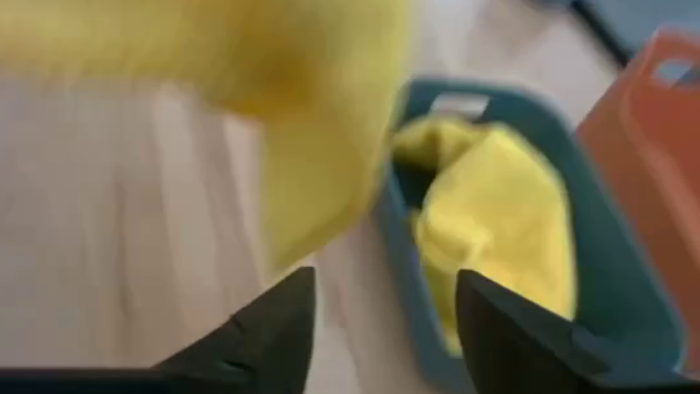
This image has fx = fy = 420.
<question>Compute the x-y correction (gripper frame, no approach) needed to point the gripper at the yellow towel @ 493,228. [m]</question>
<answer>Right: 0.072 m, down: 0.040 m.</answer>
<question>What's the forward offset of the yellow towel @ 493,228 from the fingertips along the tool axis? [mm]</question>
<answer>131 mm.</answer>
